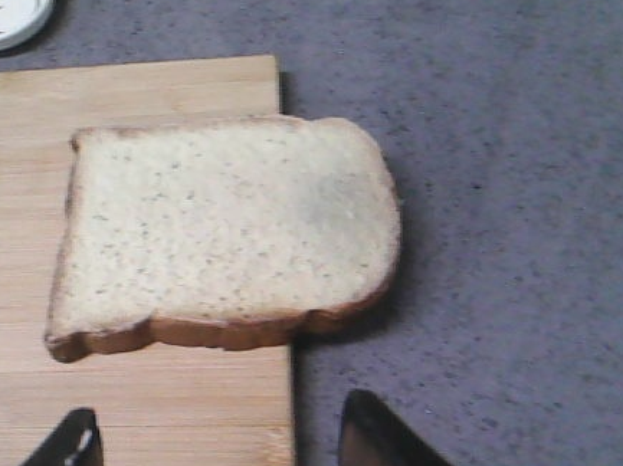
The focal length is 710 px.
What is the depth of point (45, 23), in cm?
42.5
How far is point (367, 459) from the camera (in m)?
0.095
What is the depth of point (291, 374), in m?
0.265
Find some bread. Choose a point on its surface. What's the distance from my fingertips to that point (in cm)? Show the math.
Where the fingertips would meet: pixel (231, 454), depth ≈ 11.7 cm
Bread: pixel (240, 233), depth ≈ 28.2 cm
Forward = object depth − fingertip depth = 28.2 − 11.7 = 16.5 cm
Right of the fingertips ≈ 0.8 cm
Down from the fingertips ≈ -4.2 cm
Distance = √(forward² + right² + down²) = √(16.5² + 0.8² + (-4.2)²) = 17.0 cm
